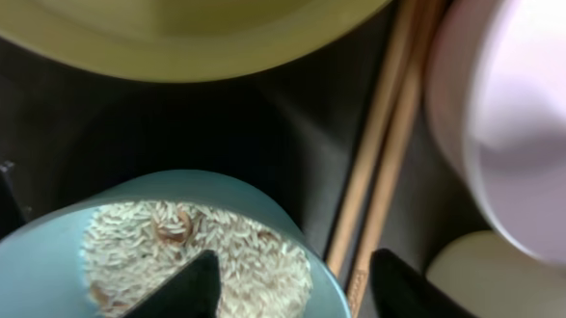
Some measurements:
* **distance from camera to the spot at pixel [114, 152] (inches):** 4.8
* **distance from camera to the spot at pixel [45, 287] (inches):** 4.4
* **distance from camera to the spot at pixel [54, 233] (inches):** 4.3
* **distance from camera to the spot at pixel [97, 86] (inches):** 4.4
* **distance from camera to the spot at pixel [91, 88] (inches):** 4.4
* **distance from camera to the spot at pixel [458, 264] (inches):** 5.5
